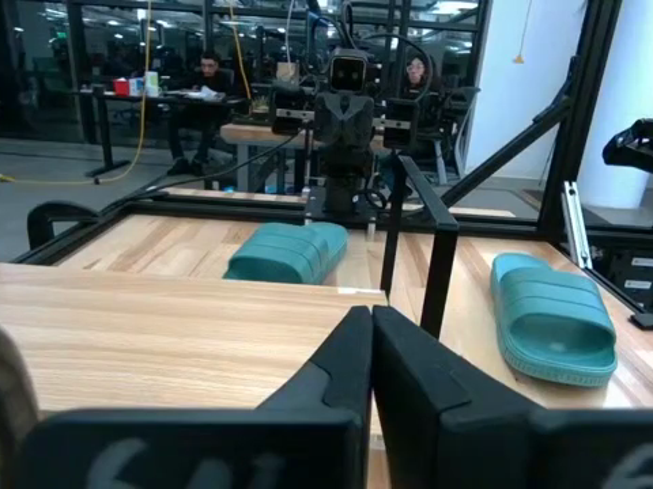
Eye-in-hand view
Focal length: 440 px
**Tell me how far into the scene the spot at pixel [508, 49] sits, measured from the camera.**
418.6 cm

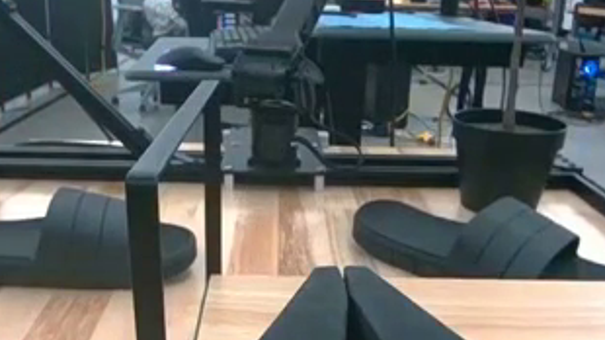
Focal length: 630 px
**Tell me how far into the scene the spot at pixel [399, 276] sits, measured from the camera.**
54.3 cm

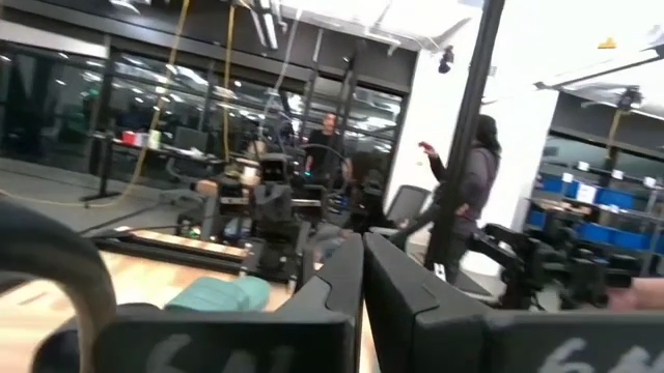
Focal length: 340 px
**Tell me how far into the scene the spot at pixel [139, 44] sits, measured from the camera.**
440.2 cm

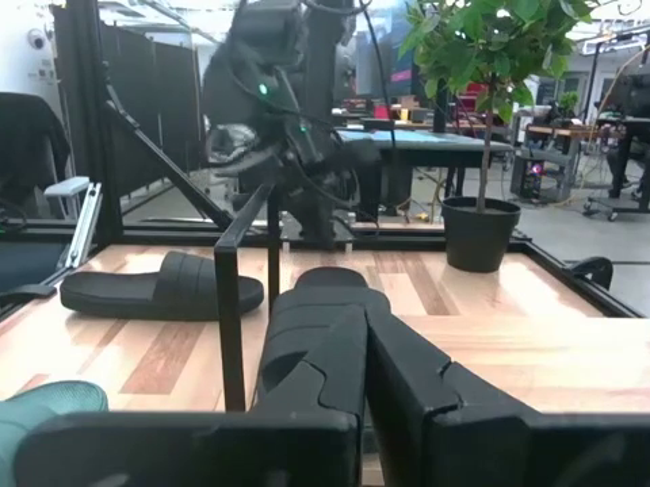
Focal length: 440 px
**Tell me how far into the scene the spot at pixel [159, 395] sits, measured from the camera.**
38.0 cm

